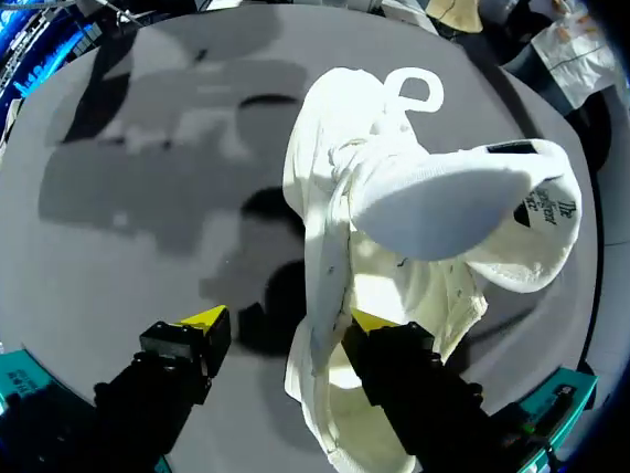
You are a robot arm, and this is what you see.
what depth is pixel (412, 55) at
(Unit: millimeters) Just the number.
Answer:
222
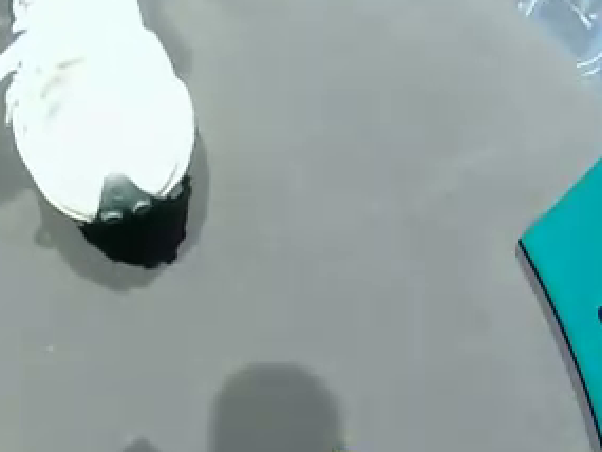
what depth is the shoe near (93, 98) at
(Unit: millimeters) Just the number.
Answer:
208
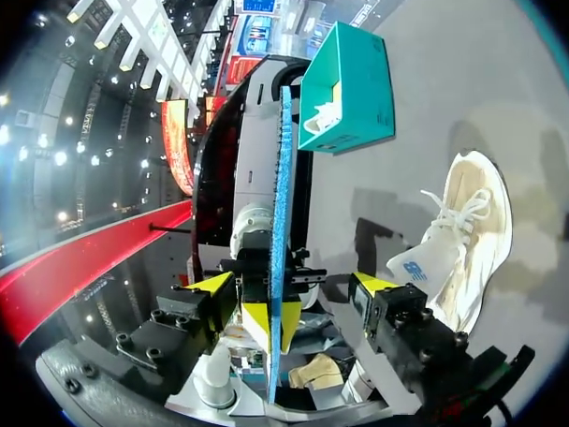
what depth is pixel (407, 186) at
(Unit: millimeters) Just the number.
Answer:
340
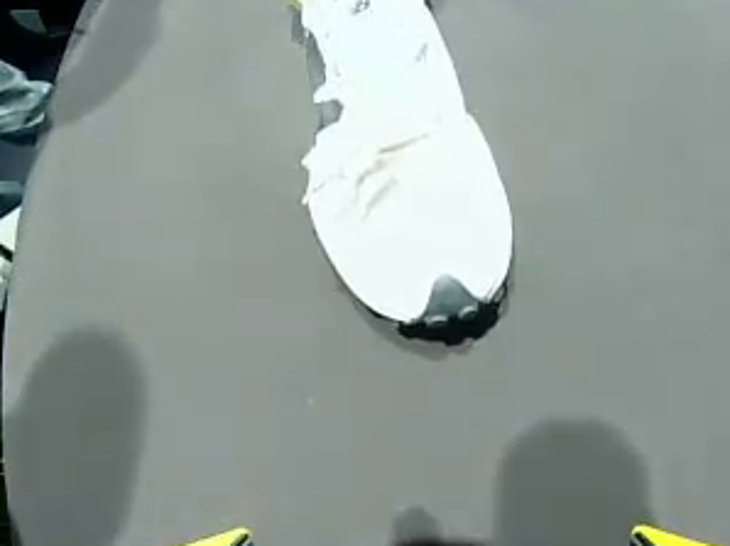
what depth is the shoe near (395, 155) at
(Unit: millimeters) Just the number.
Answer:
252
